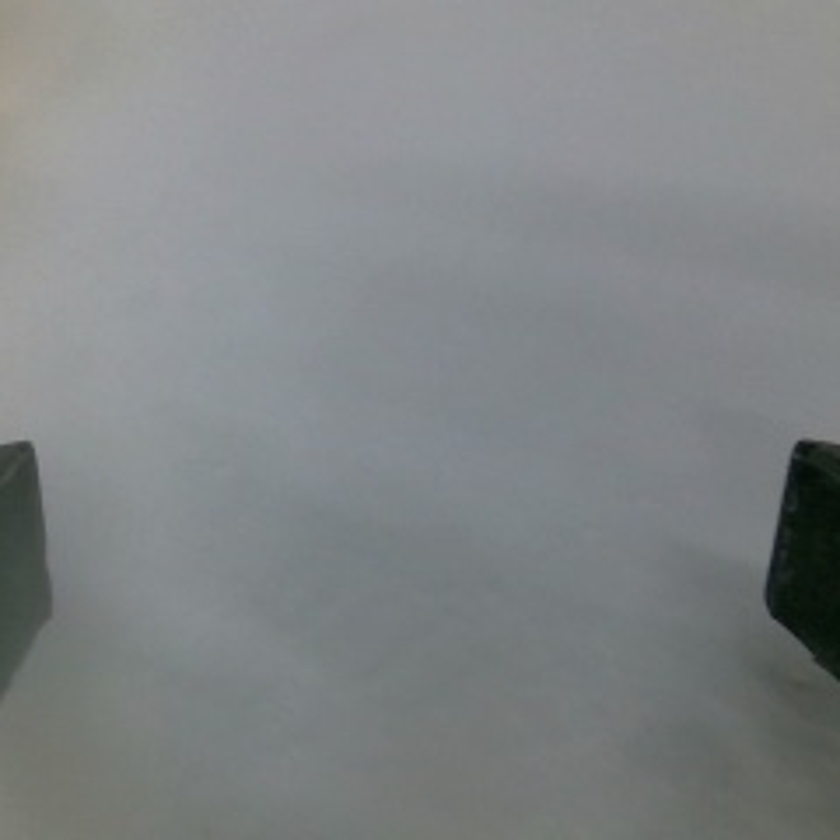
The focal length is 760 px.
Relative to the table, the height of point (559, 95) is 0.0 centimetres.
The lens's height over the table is 11.8 centimetres.
